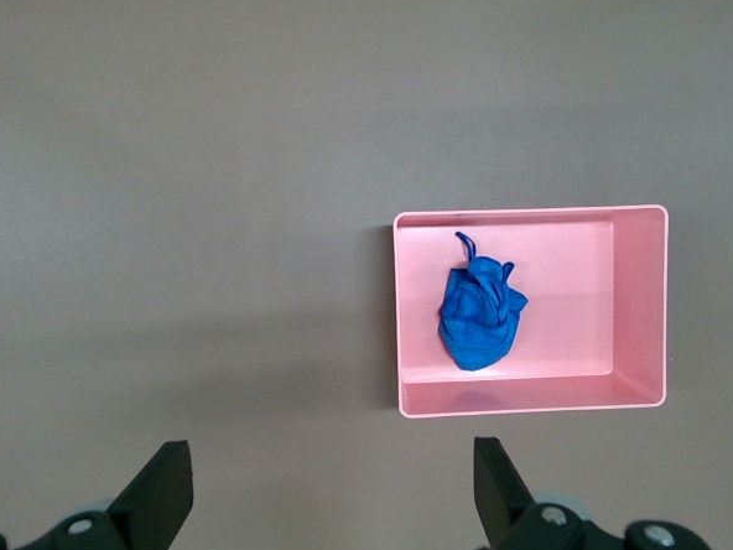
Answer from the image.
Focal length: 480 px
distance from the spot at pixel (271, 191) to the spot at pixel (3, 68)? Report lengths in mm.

383 millimetres

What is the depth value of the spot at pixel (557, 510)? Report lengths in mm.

105 millimetres

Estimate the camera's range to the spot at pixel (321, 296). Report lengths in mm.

648 millimetres

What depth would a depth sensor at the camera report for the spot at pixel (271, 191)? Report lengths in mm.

636 millimetres

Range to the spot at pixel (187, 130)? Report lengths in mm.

627 millimetres

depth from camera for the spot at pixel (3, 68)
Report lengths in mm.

616 millimetres

